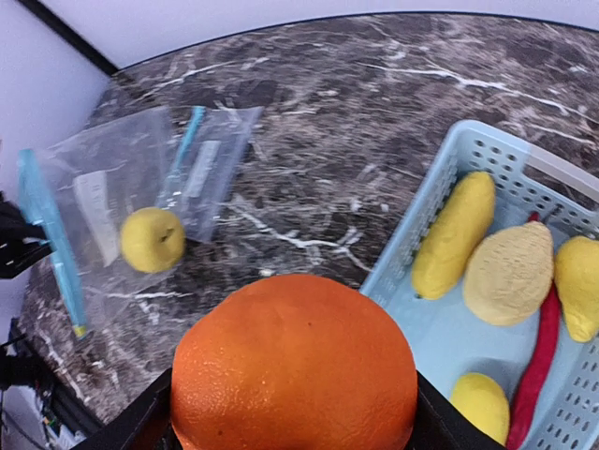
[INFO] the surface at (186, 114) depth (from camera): 49.7 cm
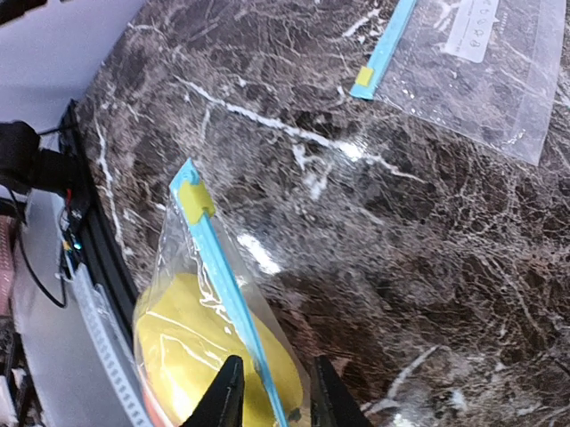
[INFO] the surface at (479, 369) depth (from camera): 13.2 cm
